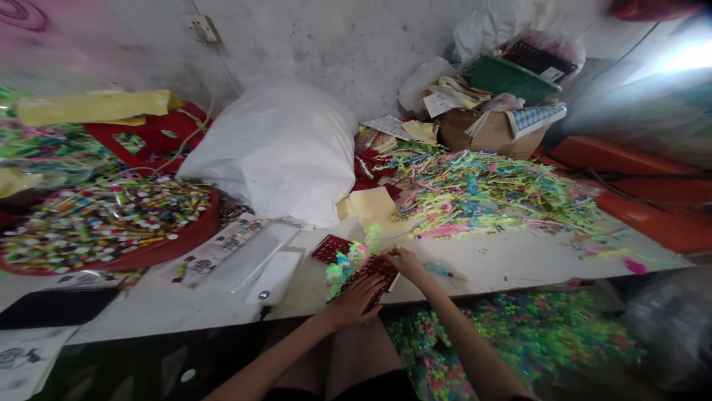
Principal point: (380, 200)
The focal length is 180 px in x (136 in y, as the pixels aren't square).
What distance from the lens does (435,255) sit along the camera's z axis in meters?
0.51

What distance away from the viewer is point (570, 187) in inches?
27.76

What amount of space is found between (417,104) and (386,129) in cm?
22.5

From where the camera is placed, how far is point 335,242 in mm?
528

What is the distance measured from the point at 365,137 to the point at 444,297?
1.04 m

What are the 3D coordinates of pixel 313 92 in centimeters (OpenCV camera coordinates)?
(-27.2, -58.6, 71.5)

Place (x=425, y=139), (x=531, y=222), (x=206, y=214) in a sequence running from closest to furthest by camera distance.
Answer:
(x=206, y=214), (x=531, y=222), (x=425, y=139)

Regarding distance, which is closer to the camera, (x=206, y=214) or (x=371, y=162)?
(x=206, y=214)

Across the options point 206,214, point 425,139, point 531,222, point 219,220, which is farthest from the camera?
point 425,139

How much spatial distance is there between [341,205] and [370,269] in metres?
0.32

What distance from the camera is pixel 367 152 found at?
2.823 ft

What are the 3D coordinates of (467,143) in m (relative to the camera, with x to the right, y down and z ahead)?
(0.396, -0.341, 0.791)

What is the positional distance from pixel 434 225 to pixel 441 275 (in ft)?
0.63

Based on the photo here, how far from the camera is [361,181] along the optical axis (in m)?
0.78

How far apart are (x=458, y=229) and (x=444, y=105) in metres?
0.66

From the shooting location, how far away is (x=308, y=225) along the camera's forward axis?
0.56m

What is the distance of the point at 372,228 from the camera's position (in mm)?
375

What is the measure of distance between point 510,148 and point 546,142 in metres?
0.60

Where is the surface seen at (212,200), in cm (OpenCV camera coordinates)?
(-47.8, 0.0, 50.1)

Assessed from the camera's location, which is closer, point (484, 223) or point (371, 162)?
point (484, 223)

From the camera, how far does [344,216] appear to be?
61.8cm

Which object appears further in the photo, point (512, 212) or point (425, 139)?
point (425, 139)

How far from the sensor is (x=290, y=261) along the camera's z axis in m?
0.45
